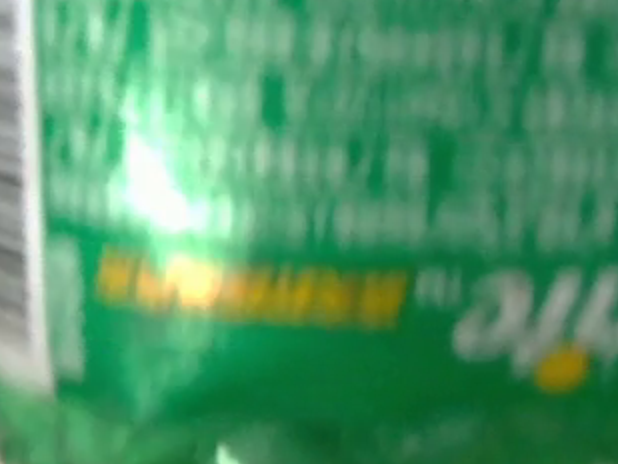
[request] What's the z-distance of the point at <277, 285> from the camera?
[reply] about 5.1 cm
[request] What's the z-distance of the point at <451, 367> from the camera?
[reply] about 5.2 cm
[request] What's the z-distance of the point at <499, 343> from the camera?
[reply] about 5.2 cm
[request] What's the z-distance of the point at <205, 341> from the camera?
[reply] about 5.3 cm
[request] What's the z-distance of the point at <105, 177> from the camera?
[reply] about 5.3 cm
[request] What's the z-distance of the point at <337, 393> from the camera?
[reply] about 5.2 cm
